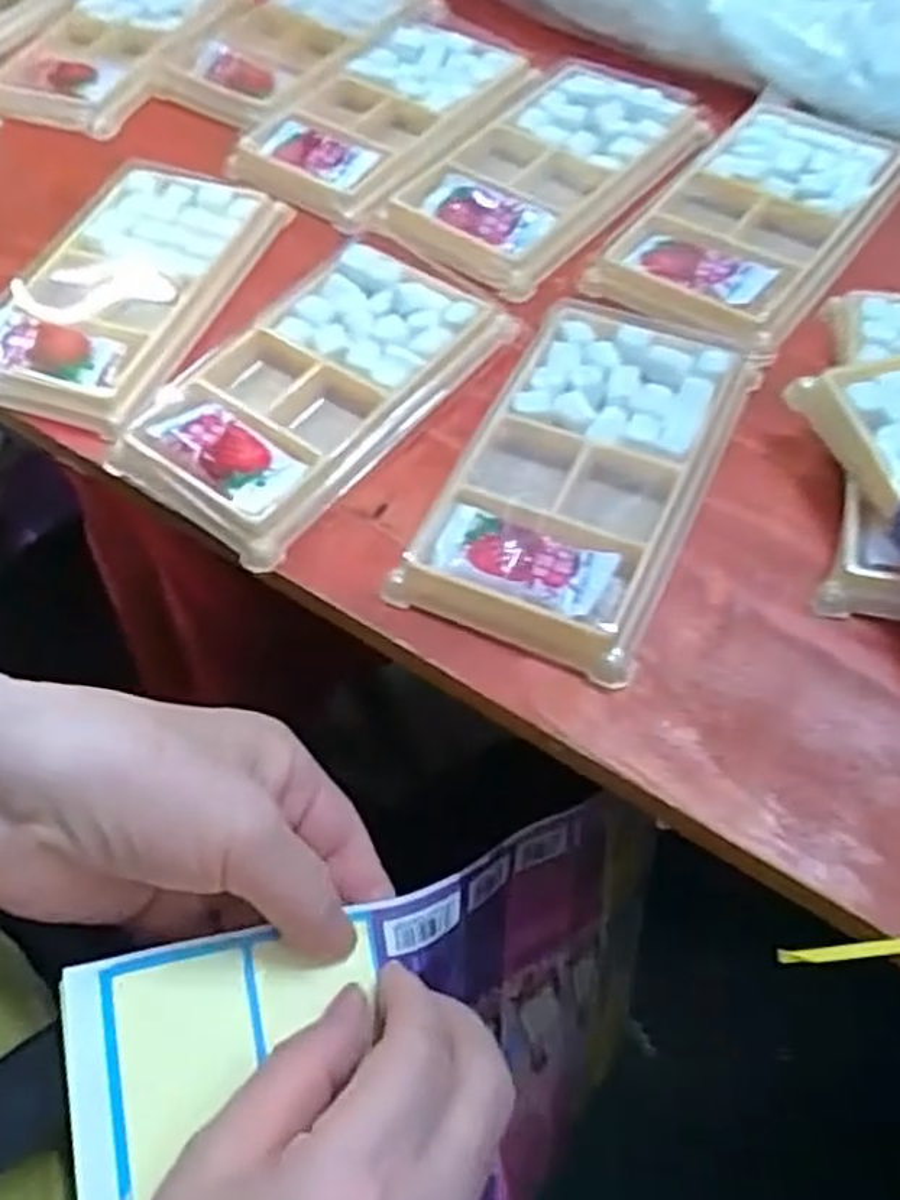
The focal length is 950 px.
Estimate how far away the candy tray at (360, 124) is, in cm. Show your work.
Edge pixels: (228, 171), (527, 61)
Real size: about 14.6 cm
Size in pixels = sqrt((527 - 228)^2 + (171 - 61)^2) = 319 px
Distance from the camera = focal length * real size / size in pixels = 950 * 14.6 / 319 = 43.5 cm
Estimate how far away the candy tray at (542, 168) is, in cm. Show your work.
Edge pixels: (440, 268), (651, 81)
Real size: about 11.9 cm
Size in pixels = sqrt((651 - 440)^2 + (268 - 81)^2) = 282 px
Distance from the camera = focal length * real size / size in pixels = 950 * 11.9 / 282 = 40.1 cm
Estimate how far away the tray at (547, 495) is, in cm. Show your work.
Edge pixels: (641, 318), (501, 641)
Real size: about 11.6 cm
Size in pixels = sqrt((641 - 501)^2 + (641 - 318)^2) = 352 px
Distance from the camera = focal length * real size / size in pixels = 950 * 11.6 / 352 = 31.3 cm
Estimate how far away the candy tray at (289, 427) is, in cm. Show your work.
Edge pixels: (180, 513), (431, 275)
Real size: about 12.4 cm
Size in pixels = sqrt((431 - 180)^2 + (513 - 275)^2) = 346 px
Distance from the camera = focal length * real size / size in pixels = 950 * 12.4 / 346 = 34.0 cm
